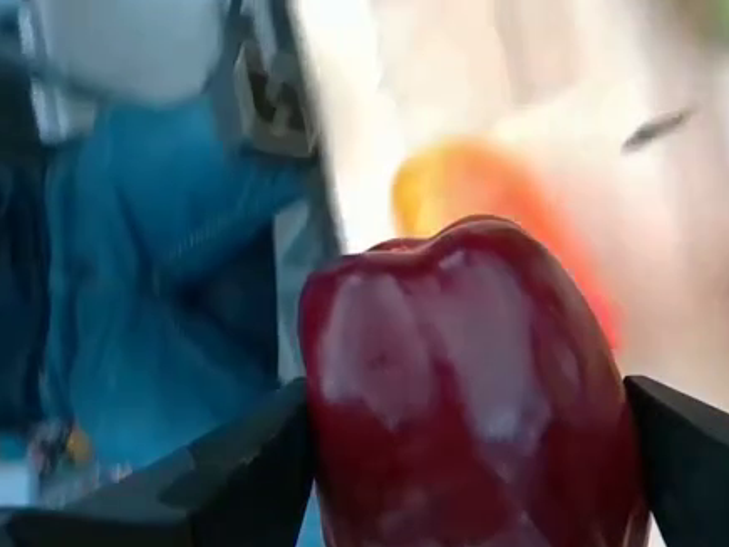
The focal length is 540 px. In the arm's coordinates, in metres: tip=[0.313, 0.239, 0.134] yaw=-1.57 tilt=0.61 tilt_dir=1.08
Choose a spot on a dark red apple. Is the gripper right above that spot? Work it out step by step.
Dark red apple: at (463, 420)
Going straight down, the gripper lands at: (468, 396)
Error right in the image ≈ 0.011 m
Error up in the image ≈ 0.003 m
Image right, in the arm's axes = (cos(yaw), sin(yaw)) = (cos(-1.57), sin(-1.57)) = (0.001, -1.000)
Image up, in the arm's axes = (-sin(yaw), cos(yaw)) = (1.000, 0.001)
Move = error right × image right + error up × image up = 0.011 × (0.001, -1.000) + 0.003 × (1.000, 0.001) = (0.003, -0.011) m
Target = tip + move = (0.313, 0.239) + (0.003, -0.011) = (0.316, 0.228) m
Distance to move = √(0.003² + (-0.011)²) = 0.011 m
Lined up (within 0.02 m)? 0.011 < 0.02, so yes
